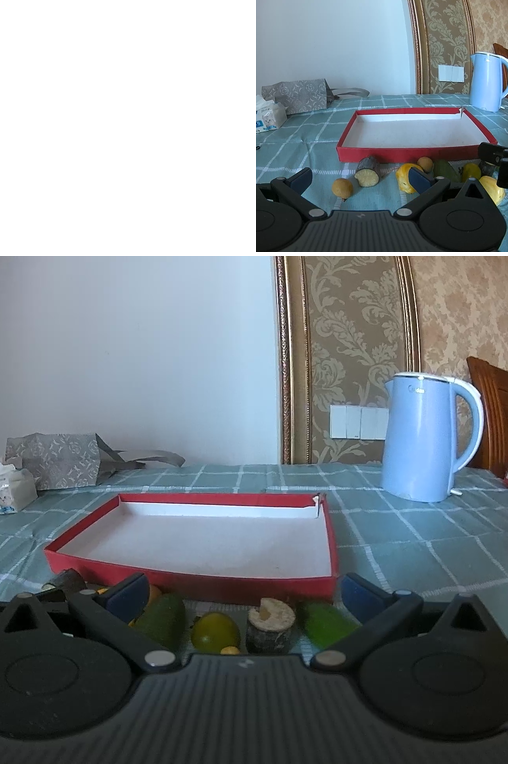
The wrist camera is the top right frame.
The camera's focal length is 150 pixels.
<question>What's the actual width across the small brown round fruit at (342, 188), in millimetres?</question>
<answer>31 millimetres</answer>
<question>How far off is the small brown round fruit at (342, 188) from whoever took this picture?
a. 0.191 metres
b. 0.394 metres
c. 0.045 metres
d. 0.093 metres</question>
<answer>a. 0.191 metres</answer>
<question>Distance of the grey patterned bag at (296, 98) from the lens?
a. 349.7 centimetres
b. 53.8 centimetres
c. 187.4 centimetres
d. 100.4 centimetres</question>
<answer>b. 53.8 centimetres</answer>
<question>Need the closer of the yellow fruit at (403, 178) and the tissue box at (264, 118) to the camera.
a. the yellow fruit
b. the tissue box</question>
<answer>a. the yellow fruit</answer>
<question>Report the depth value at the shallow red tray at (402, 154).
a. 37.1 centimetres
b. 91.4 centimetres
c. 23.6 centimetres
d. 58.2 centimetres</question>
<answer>c. 23.6 centimetres</answer>
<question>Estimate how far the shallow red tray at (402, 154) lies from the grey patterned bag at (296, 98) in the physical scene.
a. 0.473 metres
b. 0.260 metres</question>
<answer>a. 0.473 metres</answer>
